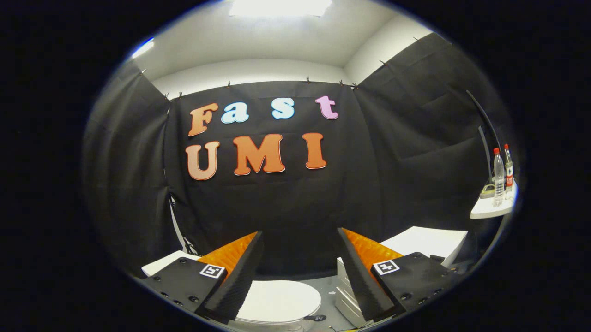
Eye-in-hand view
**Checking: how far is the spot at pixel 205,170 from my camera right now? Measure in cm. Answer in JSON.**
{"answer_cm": 107.1}

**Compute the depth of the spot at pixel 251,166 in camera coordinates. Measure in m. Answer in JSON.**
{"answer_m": 1.135}

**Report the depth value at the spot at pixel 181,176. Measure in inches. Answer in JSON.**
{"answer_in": 40.8}

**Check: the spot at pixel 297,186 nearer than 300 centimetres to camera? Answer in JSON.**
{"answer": true}

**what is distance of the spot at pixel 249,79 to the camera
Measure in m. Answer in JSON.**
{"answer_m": 1.447}

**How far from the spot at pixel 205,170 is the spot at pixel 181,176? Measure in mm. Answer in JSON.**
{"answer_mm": 281}

